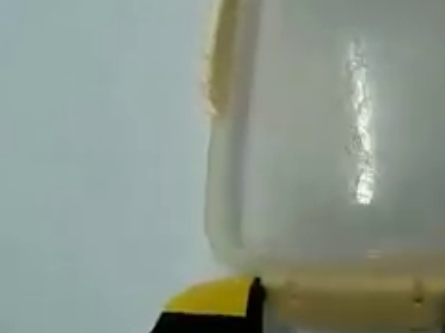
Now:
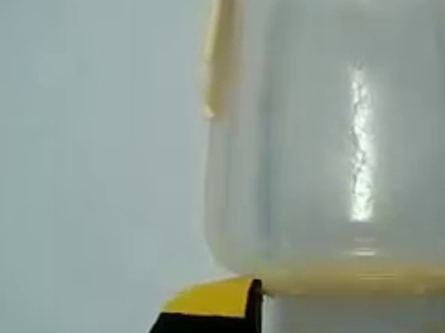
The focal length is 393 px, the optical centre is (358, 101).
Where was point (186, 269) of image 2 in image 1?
out of view
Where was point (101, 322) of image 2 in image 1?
out of view
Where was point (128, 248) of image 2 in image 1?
out of view
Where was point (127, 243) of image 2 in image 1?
out of view
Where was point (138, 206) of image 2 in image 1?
out of view
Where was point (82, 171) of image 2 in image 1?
out of view
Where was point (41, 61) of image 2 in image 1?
out of view
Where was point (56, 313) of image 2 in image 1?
out of view
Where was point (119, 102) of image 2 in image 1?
out of view
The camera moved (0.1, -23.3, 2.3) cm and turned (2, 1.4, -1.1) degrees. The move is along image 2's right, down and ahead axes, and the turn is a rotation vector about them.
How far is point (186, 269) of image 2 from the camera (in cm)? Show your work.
Match in image 1: out of view, so can't triangulate
Depth by eye ~ 18.3 cm
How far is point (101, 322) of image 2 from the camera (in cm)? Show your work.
Match in image 1: out of view, so can't triangulate
Depth by eye ~ 16.9 cm
